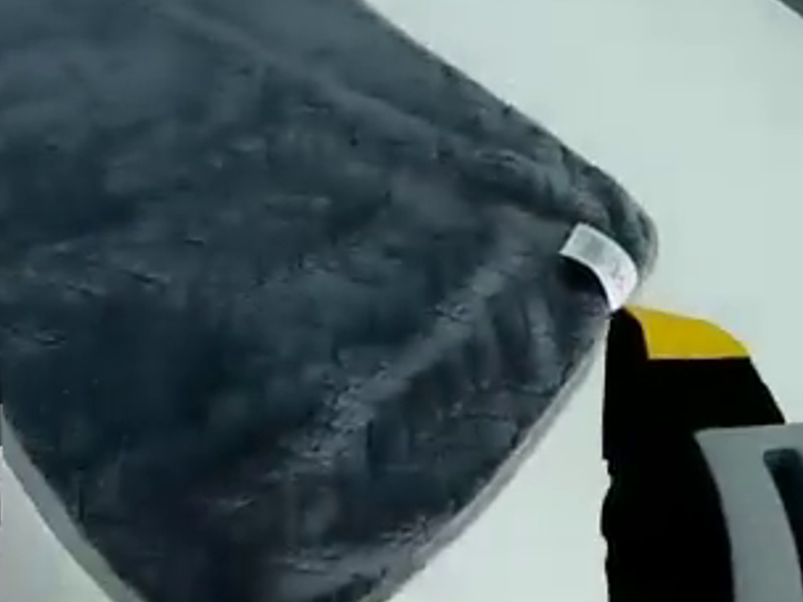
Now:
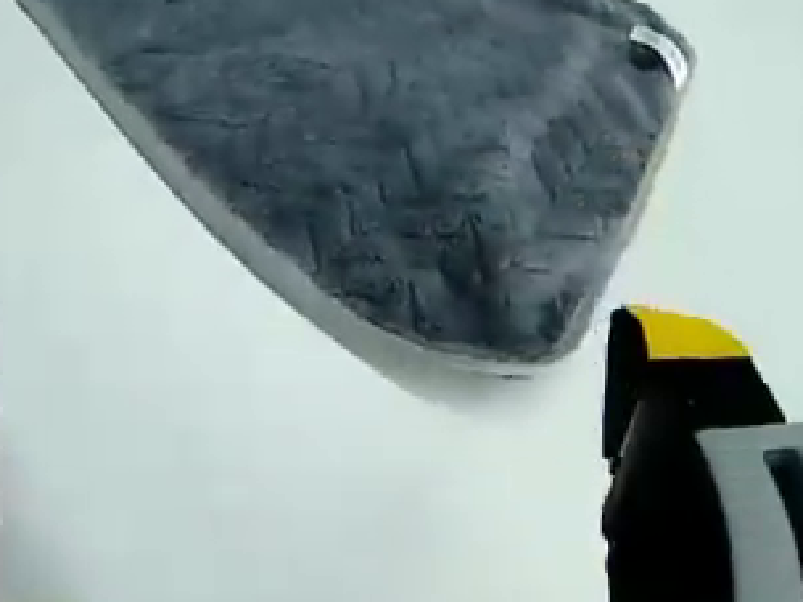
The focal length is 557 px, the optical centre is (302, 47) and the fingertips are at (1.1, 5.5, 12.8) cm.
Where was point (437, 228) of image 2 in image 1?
[211, 510]
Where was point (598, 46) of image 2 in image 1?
[521, 256]
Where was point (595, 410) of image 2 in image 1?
out of view
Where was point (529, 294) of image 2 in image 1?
[293, 592]
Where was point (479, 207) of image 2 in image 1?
[264, 498]
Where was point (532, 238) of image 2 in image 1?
[318, 538]
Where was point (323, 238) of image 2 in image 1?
[95, 491]
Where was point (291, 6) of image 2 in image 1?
[154, 181]
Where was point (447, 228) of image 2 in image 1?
[223, 512]
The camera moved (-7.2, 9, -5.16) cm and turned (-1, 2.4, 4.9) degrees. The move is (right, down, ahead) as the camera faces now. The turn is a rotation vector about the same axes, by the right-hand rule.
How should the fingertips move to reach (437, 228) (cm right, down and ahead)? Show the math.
In image 1: (211, 510)
Lens distortion: too large to triangulate
Depth ≈ 19.3 cm
Right of the camera ≈ 4.9 cm
Down from the camera ≈ 6.6 cm
Offset = (right, down, depth) − fingertips = (4.9, 6.6, 19.3) − (1.1, 5.5, 12.8) = (3.8, 1.1, 6.5) cm
If I closed now, would that point be between the fingertips? no
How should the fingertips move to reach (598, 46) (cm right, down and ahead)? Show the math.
In image 1: (521, 256)
Lens distortion: too large to triangulate
Depth ≈ 30.3 cm
Right of the camera ≈ 17.9 cm
Down from the camera ≈ -0.1 cm
Offset = (right, down, depth) − fingertips = (17.9, -0.1, 30.3) − (1.1, 5.5, 12.8) = (16.8, -5.6, 17.5) cm
If I closed now, would that point be between the fingertips? no
